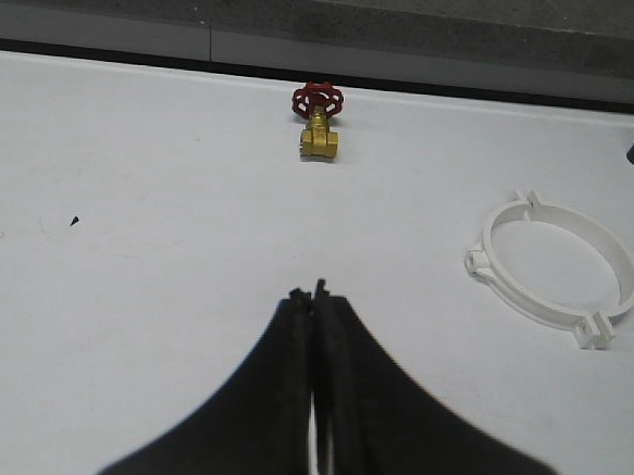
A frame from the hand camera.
1. Estimate the true distance between the surface at (594,384) and the surface at (621,199). (in mm)
~226 millimeters
2. Does the surface at (258,4) lie beyond 300 millimeters of the camera?
yes
3. Estimate depth: the surface at (621,199). (in mm)
~534 millimeters
4. What is the direct line distance between the surface at (227,35) and the surface at (49,426) in mm?
~402 millimeters
5. Depth reading at the surface at (594,150) in mm?
~581 millimeters
6. How far away from the viewer does the surface at (227,35) sit in mm?
~551 millimeters
7. Which is nearer to us in this shot, the surface at (594,384) or the surface at (3,358)?
the surface at (3,358)
